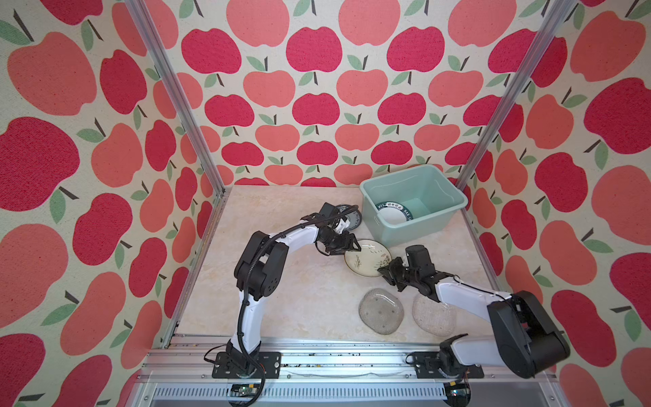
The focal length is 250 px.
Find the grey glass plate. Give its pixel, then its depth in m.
(380, 311), 0.867 m
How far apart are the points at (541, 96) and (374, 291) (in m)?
0.841
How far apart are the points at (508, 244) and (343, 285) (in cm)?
63.0
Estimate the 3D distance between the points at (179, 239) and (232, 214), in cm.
27.3
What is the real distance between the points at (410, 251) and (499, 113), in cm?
66.5
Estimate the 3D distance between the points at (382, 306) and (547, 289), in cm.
50.2
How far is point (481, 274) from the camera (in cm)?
95.9
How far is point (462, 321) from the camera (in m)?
0.833
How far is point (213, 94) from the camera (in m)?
0.916
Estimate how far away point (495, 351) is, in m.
0.506
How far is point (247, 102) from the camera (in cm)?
94.0
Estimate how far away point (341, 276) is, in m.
0.949
